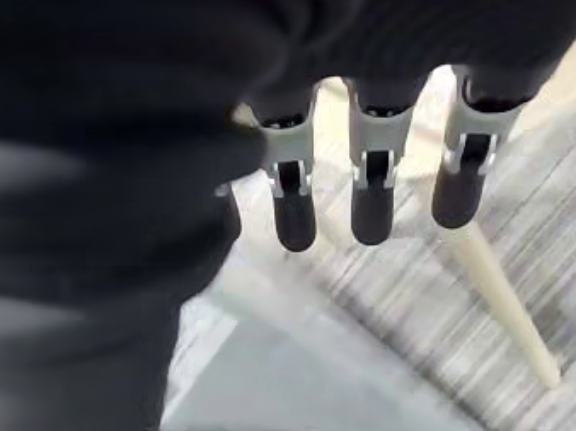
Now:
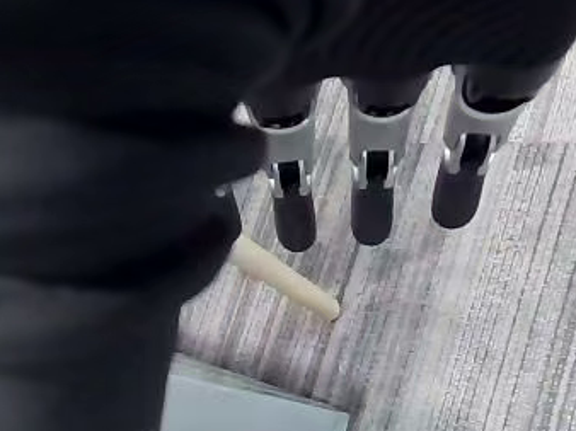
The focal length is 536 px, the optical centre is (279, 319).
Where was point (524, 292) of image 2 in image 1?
out of view
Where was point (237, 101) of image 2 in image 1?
on the gripper
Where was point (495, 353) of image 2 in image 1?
out of view
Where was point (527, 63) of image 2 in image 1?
on the gripper
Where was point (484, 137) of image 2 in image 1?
on the gripper
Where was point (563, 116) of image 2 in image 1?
out of view
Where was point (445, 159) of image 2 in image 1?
on the gripper
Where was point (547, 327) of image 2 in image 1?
out of view
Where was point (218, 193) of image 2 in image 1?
on the gripper
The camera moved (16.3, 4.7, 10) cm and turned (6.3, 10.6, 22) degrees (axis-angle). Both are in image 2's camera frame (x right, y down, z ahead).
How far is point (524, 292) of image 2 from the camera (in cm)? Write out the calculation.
Same point in image 1: out of view, so can't triangulate
Estimated depth ~ 49.3 cm
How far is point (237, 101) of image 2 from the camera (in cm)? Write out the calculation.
Same point in image 1: it moves with the camera, so can't triangulate
Estimated depth ~ 6.0 cm
